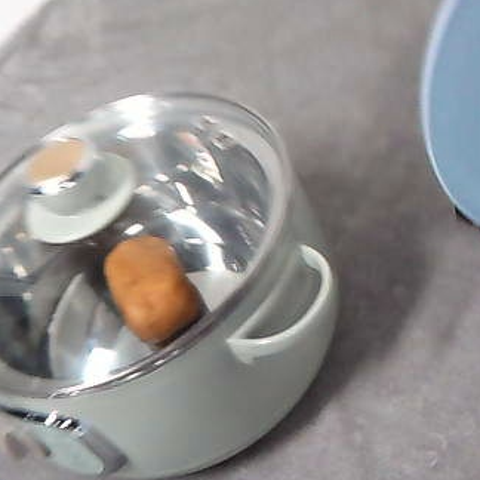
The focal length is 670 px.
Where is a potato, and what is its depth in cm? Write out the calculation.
Pixel: (157, 301)
Opposite edges: (118, 306), (181, 269)
Apparent span = √((181 − 118)² + (306 − 269)²) = 73 px
Actual span ≈ 4.8 cm
Distance = focal length × actual span ÷ apparent span = 670 × 4.8 ÷ 73 = 44.1 cm
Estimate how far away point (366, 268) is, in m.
0.507
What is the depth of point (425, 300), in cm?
47.5
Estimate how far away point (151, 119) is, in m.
0.466
